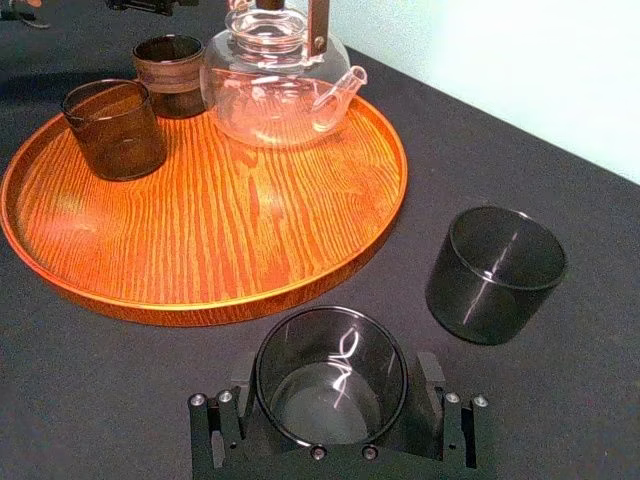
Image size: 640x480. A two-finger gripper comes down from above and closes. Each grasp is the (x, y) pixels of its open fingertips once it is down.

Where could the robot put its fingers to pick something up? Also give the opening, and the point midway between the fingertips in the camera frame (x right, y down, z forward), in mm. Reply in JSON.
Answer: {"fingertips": [[62, 145], [171, 119]], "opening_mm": 87, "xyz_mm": [-171, -96, 329]}

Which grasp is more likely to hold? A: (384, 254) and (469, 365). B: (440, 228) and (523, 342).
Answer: B

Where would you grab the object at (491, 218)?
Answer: [[425, 242], [562, 312]]

